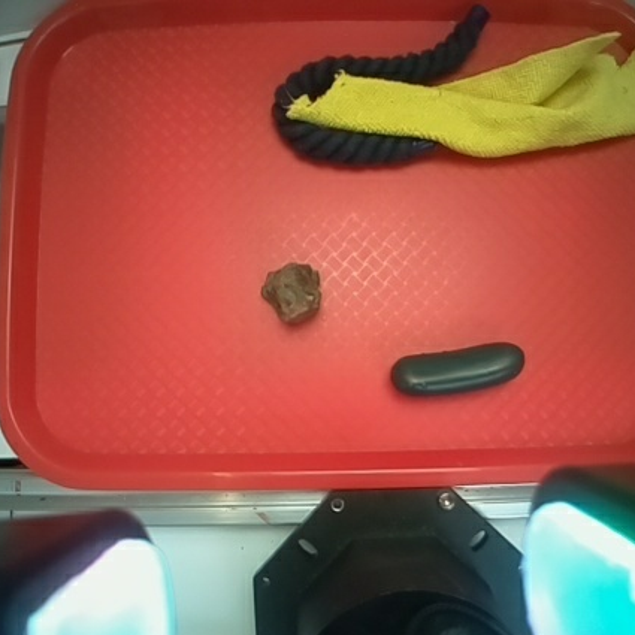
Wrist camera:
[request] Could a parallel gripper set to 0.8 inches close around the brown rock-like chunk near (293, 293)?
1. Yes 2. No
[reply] 2
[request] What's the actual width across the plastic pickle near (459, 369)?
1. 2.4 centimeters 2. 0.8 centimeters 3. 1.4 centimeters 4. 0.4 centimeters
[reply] 1
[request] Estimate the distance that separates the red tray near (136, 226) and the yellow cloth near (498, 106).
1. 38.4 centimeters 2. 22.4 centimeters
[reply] 2
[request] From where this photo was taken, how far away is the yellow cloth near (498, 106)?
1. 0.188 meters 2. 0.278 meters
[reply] 2
